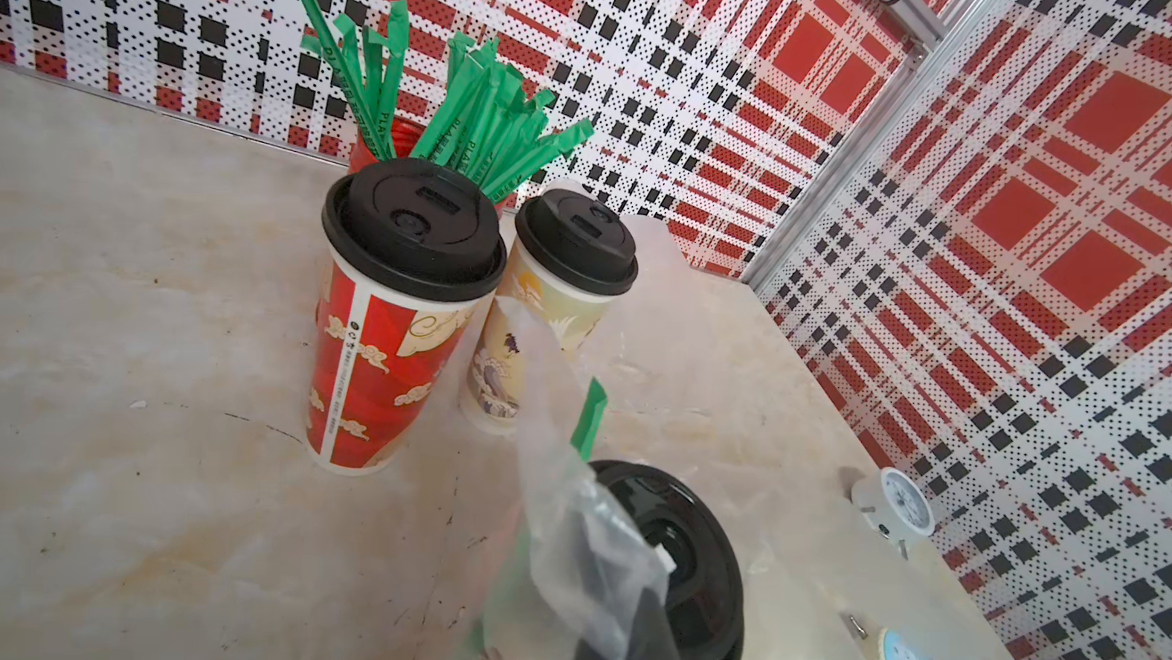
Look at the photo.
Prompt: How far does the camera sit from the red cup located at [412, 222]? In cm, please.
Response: 23.6 cm, roughly.

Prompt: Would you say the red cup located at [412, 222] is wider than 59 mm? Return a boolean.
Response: True

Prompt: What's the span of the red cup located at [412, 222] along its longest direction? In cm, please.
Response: Maybe 17.4 cm.

